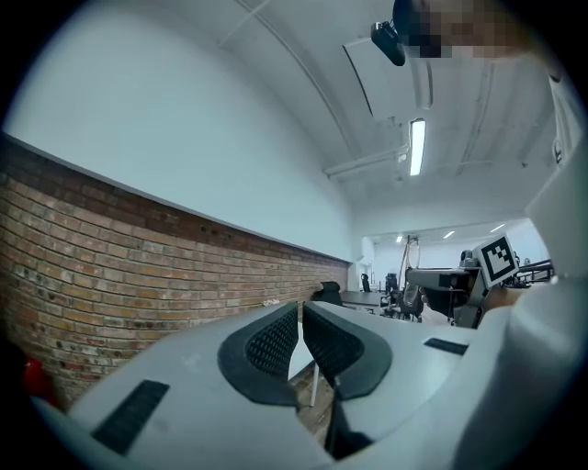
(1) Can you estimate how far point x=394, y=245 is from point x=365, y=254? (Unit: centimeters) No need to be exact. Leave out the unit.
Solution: 161
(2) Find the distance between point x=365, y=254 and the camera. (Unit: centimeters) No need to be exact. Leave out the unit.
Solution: 340
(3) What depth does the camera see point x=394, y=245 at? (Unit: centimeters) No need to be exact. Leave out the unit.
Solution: 405
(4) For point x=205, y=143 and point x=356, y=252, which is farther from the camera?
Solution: point x=356, y=252
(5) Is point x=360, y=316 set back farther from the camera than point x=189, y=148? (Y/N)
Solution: N.
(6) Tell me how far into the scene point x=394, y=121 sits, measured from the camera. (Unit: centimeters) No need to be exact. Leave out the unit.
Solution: 119
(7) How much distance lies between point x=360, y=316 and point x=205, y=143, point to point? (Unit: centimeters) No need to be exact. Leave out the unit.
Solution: 103
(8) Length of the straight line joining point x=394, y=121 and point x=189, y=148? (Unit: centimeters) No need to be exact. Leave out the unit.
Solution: 209
